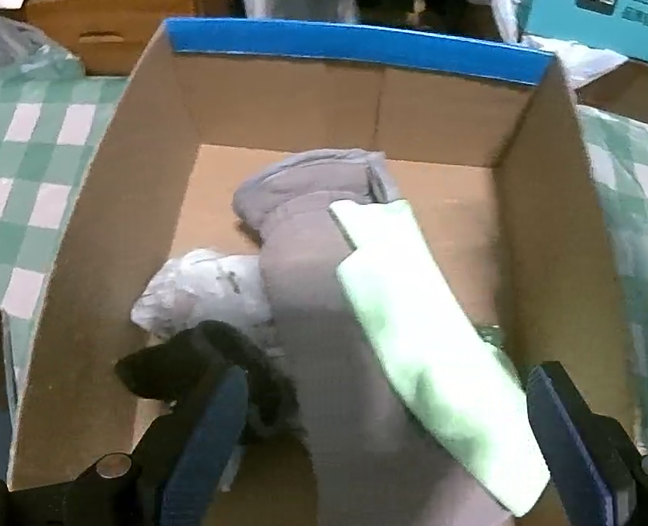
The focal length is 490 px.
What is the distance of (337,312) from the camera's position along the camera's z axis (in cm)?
21.7

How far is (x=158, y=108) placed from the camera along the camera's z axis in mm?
262

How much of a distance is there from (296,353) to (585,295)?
13.0 cm

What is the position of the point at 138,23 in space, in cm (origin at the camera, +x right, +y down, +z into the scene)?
(-32.0, -39.0, 70.9)

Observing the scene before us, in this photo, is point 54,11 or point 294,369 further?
point 54,11

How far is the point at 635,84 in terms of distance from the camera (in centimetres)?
51.4

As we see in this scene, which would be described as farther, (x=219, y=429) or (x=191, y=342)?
(x=191, y=342)

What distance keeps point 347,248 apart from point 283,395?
0.074 m

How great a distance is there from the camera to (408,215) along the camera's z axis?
23.5 cm

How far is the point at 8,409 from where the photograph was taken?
26.0 cm

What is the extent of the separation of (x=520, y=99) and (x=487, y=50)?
4.5 cm

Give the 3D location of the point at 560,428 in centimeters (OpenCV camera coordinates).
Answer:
(4.6, 3.4, 8.6)

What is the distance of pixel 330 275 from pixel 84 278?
0.113m

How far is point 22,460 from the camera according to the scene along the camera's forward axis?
15.0 centimetres

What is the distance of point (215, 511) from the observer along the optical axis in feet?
0.782

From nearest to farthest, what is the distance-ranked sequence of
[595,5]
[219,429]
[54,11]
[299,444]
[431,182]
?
[219,429], [299,444], [431,182], [595,5], [54,11]

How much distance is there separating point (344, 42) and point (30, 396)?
0.228 m

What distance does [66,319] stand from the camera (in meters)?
0.188

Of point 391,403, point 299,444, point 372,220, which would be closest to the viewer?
point 391,403

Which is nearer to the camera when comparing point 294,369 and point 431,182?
point 294,369

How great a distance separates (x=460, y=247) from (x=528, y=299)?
62mm

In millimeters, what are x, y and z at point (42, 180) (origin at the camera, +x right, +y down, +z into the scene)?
(-221, -60, 334)

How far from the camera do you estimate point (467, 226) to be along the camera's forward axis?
310 millimetres
